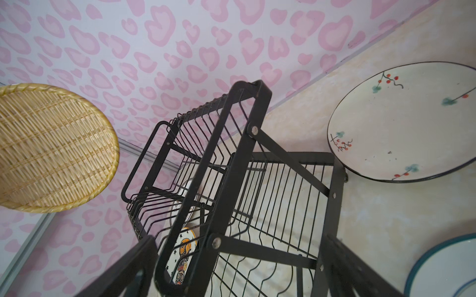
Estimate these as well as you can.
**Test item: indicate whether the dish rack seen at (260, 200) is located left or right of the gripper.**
Right

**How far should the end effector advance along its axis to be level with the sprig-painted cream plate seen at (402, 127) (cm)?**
19.1 cm

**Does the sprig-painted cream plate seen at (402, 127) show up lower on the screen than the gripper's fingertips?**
No

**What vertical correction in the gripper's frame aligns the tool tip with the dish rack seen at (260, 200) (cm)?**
20.8 cm down

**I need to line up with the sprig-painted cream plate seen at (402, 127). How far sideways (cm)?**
27.2 cm right

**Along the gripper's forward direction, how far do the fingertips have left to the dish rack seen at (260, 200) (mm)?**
257 mm

